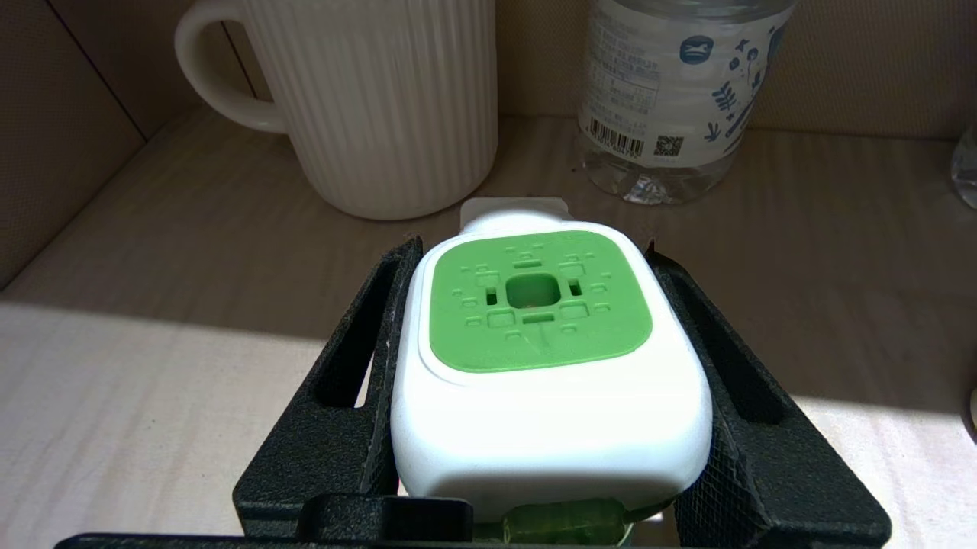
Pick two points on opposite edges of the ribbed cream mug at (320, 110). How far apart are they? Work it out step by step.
Physical size ≈ 11.7 cm
Endpoints: (214, 110), (497, 110)
Size in the image = 497 - 214 = 283 px
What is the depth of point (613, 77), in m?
0.175
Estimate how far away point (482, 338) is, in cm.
7.3
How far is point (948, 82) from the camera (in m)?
0.211
